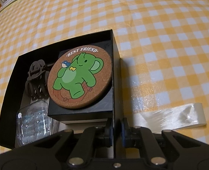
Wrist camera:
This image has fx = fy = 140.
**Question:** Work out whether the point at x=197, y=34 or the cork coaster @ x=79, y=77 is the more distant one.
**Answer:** The point at x=197, y=34.

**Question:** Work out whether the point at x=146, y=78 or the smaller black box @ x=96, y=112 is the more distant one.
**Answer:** The point at x=146, y=78.

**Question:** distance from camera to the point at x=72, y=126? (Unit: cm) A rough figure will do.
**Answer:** 20 cm.

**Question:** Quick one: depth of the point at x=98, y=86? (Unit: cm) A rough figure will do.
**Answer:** 16 cm.

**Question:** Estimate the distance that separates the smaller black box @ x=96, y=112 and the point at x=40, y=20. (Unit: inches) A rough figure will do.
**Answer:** 15 in.

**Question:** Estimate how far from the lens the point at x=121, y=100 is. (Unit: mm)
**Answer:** 186 mm.

